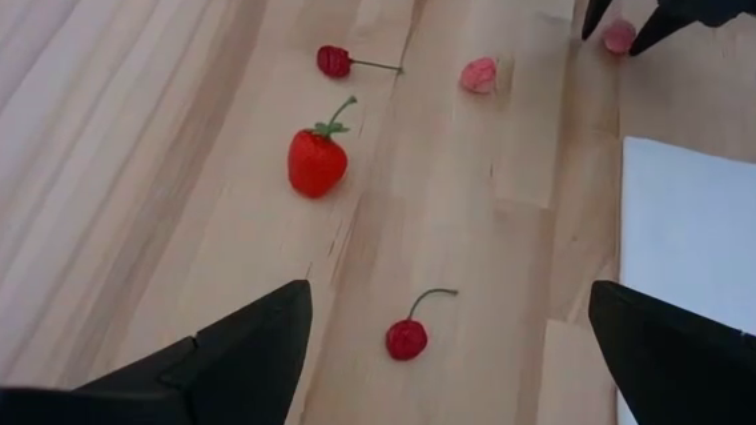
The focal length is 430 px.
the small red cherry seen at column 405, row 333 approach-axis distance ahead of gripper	12.7 centimeters
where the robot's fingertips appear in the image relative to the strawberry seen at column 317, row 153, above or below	Below
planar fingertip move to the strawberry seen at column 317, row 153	7.2 centimeters left / 0.6 centimeters up
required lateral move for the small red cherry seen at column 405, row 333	Left
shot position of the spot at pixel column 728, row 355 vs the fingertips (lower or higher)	Lower
